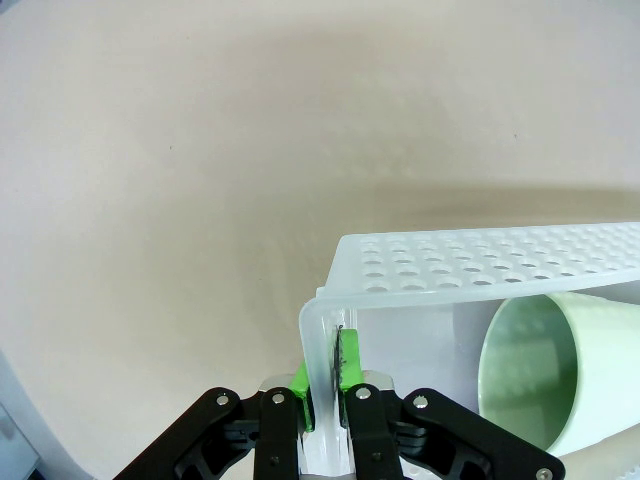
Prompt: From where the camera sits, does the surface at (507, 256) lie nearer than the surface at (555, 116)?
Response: yes

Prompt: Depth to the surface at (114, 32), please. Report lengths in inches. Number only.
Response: 6.3

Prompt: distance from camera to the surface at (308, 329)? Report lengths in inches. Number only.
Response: 4.2

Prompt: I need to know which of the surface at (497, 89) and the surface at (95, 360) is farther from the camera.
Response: surface at (95, 360)

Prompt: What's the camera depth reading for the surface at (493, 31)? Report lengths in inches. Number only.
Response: 5.4

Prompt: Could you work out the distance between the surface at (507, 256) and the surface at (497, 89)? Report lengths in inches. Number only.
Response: 3.4

